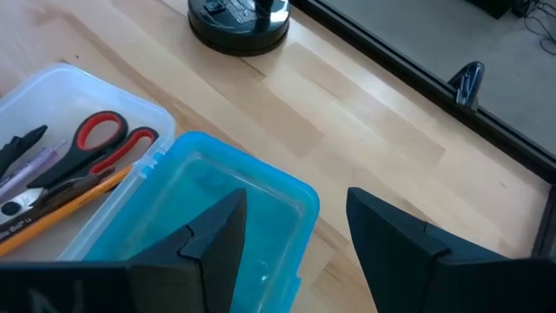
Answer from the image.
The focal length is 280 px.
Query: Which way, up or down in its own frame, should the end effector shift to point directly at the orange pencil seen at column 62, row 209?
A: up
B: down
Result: B: down
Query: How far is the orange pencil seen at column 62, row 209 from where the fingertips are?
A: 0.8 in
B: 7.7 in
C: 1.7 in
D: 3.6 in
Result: B: 7.7 in
